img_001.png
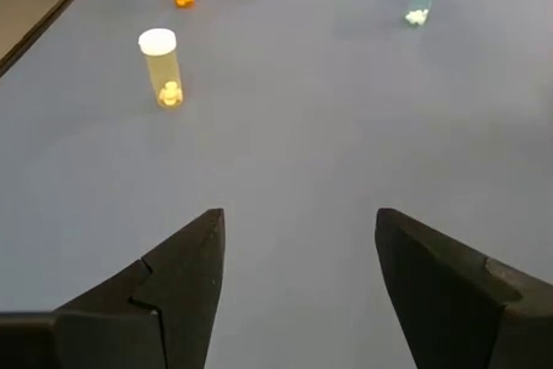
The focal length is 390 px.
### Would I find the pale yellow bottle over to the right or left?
left

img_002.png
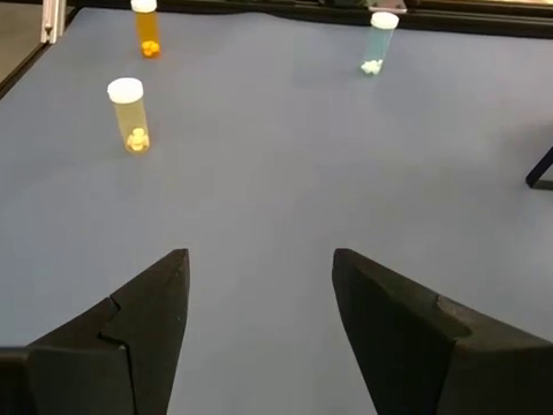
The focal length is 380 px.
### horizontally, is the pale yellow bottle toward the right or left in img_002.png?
left

